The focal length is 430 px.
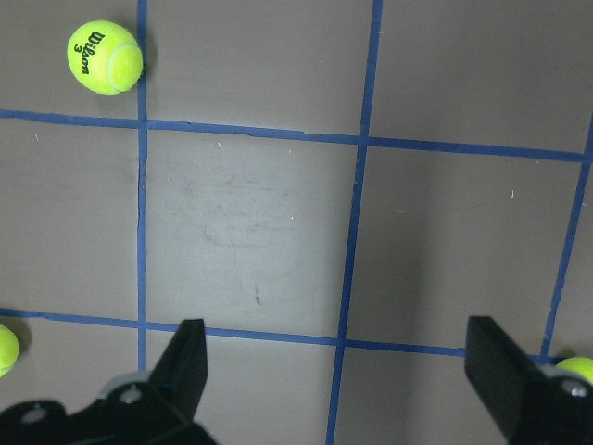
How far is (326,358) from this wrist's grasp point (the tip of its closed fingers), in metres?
0.385

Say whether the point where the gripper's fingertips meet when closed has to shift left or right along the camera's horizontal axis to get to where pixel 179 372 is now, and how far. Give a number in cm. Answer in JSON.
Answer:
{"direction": "left", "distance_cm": 4.5}

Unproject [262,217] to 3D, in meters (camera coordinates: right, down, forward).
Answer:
(-0.047, -0.004, 0.486)

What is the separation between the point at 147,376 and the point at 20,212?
1.570 ft

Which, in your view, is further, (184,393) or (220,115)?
(220,115)

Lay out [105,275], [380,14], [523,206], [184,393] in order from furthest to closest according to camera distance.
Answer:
[105,275] → [523,206] → [380,14] → [184,393]

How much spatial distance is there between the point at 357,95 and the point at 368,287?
21.5 cm

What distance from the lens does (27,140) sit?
1.559ft

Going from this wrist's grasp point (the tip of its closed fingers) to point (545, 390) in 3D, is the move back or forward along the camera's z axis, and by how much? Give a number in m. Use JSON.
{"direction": "back", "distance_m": 0.058}

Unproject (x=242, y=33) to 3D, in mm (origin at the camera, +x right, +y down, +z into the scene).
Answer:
(-63, -192, 443)

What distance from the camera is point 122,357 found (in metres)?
0.532

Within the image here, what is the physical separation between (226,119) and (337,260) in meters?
0.198

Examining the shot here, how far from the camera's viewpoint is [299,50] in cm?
44.5

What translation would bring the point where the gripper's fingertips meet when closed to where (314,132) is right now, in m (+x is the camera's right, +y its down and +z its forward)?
(0.000, -0.134, 0.304)

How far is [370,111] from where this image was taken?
457mm

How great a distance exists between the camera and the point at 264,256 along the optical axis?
1.629 ft

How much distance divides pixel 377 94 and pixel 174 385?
39.9 centimetres

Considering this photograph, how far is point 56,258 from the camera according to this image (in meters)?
0.506

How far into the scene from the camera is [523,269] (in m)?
0.490

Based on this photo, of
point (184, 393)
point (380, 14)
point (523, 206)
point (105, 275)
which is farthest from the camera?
point (105, 275)

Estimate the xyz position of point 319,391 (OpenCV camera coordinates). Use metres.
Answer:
(0.018, 0.210, 0.533)

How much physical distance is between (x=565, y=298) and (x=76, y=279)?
569mm

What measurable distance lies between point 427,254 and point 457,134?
13.5cm

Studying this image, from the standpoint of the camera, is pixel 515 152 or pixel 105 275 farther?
pixel 105 275

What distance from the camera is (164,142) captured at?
0.471 m

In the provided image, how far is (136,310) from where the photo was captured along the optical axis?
51.7 centimetres

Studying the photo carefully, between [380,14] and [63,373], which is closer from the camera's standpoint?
[380,14]
